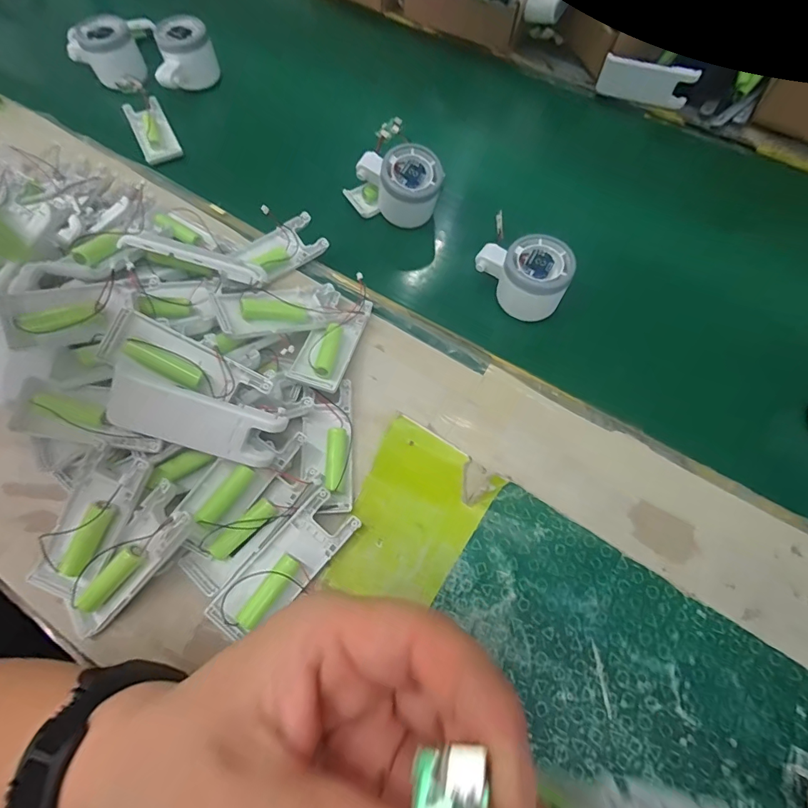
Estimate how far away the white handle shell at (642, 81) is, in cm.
53.0
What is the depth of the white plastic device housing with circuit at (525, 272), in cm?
39.9
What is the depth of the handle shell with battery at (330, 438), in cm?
33.6
